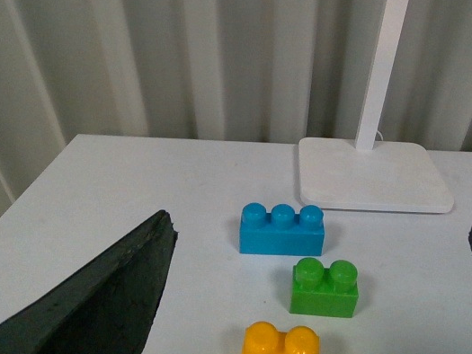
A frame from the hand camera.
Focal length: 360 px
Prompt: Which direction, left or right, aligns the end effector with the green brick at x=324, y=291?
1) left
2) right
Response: 2) right

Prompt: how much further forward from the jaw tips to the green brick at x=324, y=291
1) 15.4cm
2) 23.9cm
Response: 1) 15.4cm

